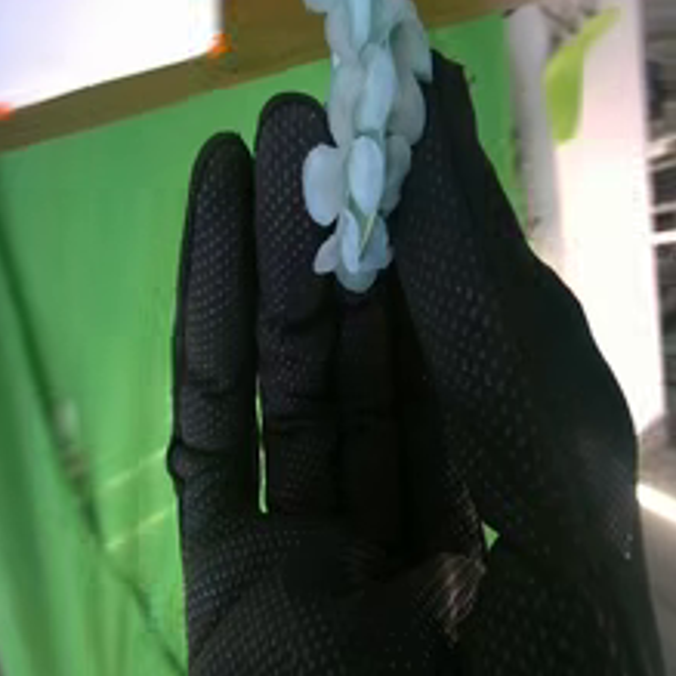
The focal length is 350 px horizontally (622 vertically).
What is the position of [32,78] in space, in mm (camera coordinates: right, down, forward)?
(-208, -99, 236)

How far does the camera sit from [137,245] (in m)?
0.362

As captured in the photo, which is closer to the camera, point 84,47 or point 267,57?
point 84,47

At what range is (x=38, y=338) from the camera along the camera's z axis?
1.116 feet

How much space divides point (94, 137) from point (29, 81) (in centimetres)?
10.0

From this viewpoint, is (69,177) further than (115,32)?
Yes

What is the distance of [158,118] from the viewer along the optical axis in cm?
35.0

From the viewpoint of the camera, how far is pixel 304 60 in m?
0.370

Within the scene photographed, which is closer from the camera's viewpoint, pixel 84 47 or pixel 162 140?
pixel 84 47

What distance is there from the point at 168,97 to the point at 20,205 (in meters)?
0.147

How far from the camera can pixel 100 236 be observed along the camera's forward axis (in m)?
0.348

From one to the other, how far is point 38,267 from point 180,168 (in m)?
0.140

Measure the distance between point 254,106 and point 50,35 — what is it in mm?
192

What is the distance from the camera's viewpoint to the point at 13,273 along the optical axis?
327 mm

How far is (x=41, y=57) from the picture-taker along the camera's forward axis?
0.730ft

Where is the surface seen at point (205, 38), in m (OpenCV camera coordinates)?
(-0.105, -0.133, 0.274)

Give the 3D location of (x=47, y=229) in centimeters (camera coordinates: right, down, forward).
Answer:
(-27.7, -5.8, 33.1)

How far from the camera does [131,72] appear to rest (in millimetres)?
272

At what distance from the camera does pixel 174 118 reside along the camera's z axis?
35.4 centimetres

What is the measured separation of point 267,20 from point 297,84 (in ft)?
0.330

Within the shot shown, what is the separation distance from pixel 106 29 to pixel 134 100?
0.288ft
